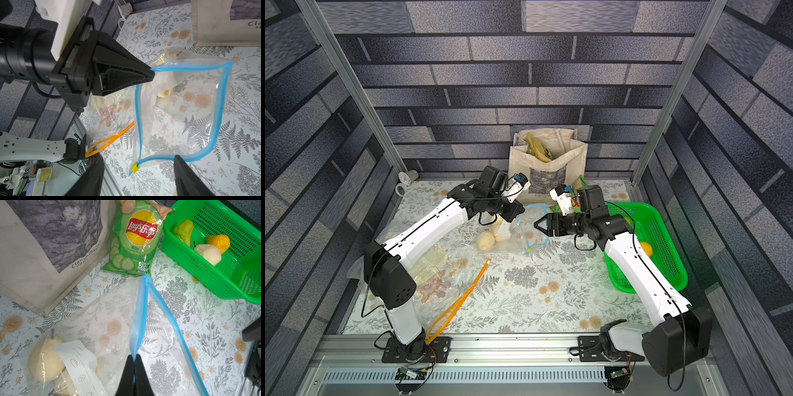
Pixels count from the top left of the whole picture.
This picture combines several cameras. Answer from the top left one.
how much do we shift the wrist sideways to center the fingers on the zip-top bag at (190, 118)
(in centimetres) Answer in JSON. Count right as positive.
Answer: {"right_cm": 15.3}
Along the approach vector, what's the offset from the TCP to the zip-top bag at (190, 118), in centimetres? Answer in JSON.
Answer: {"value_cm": 19.7}
